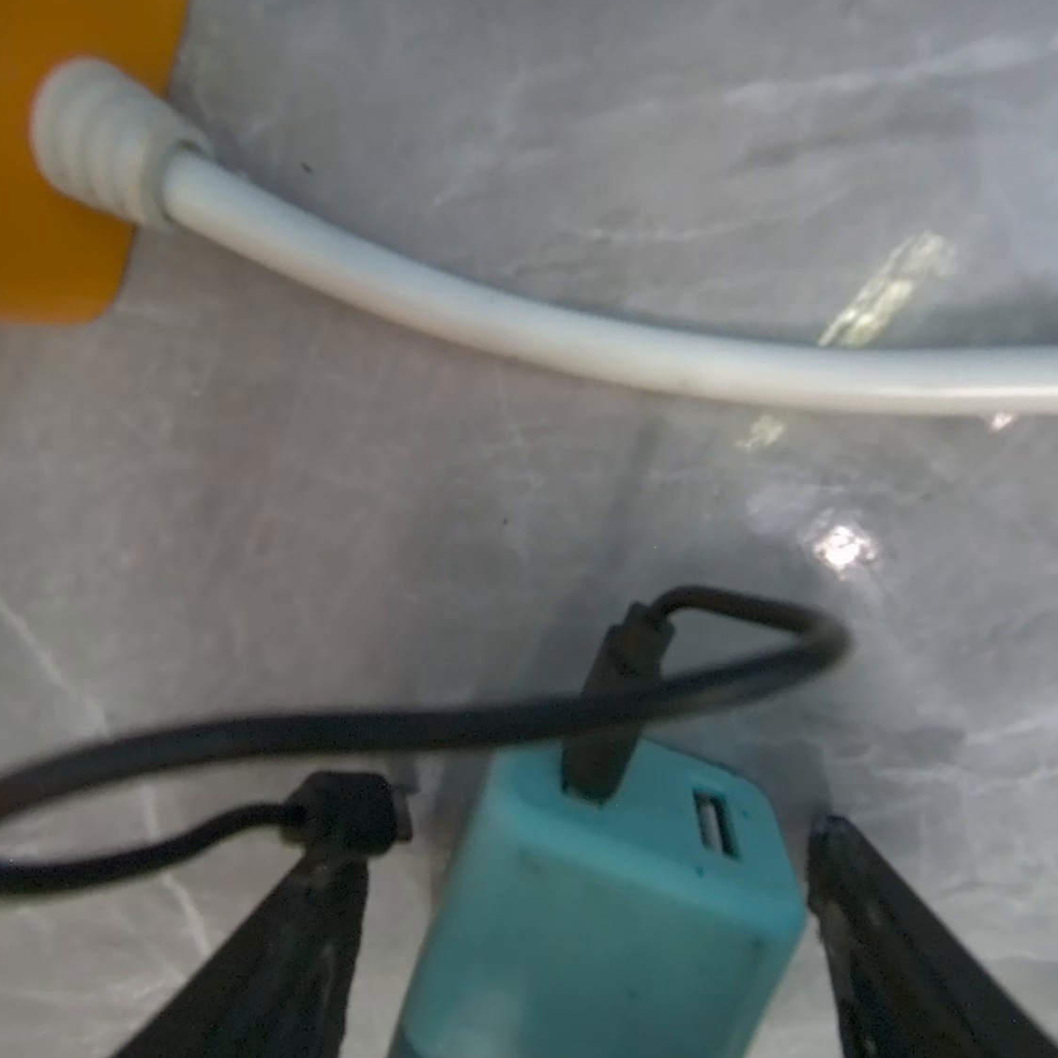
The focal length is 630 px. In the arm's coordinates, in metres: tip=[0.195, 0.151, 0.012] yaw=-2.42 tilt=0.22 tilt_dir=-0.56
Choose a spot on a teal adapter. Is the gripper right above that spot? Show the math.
Teal adapter: at (618, 922)
Where the gripper would land: (592, 854)
Error right in the image: about 0.004 m
Error up in the image: about 0.012 m (as if seen from straight overhead; perspective puts the point's pixel below the landing spot)
Image right, in the arm's axes = (cos(yaw), sin(yaw)) = (cos(-2.42), sin(-2.42)) = (-0.751, -0.661)
Image up, in the arm's axes = (-sin(yaw), cos(yaw)) = (0.661, -0.751)
Move = error right * image right + error up * image up = 0.004 * (-0.751, -0.661) + 0.012 * (0.661, -0.751) = (0.005, -0.012) m
Goal = tip + move = (0.195, 0.151) + (0.005, -0.012) = (0.200, 0.139) m
Length of the move = sqrt(0.005^2 + (-0.012)^2) = 0.013 m
Lined up (within 0.02 m)? 0.013 < 0.02, so yes
